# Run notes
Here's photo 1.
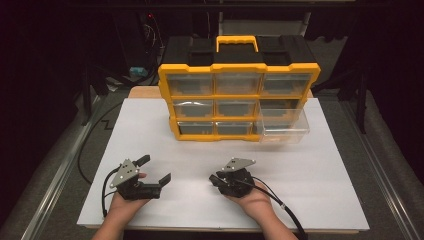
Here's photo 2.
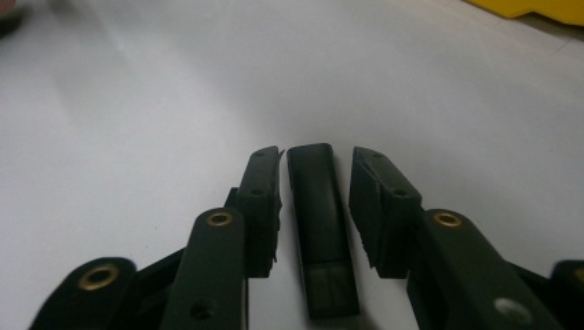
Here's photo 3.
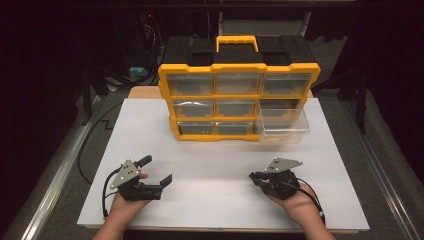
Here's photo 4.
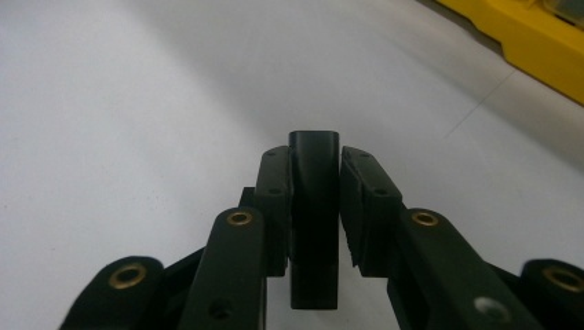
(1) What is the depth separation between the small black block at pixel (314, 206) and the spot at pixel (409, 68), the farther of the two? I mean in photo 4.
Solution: About 3.2 in.
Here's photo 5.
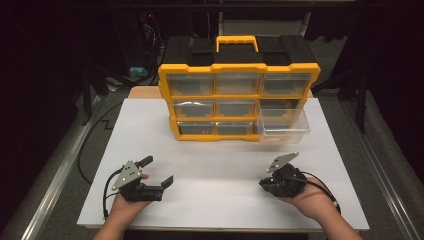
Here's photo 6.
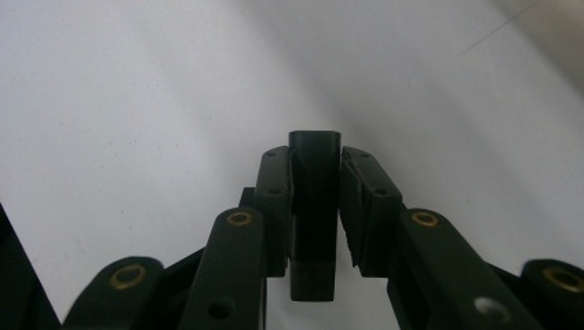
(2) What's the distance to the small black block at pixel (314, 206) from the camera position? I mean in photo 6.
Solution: Roughly 3.8 in from the viewpoint.
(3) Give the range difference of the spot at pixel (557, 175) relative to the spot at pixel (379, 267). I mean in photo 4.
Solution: Roughly 2.6 in.
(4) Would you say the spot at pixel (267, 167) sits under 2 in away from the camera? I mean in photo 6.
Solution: No.
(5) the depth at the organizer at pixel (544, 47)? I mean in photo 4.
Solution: Approximately 6.2 in.
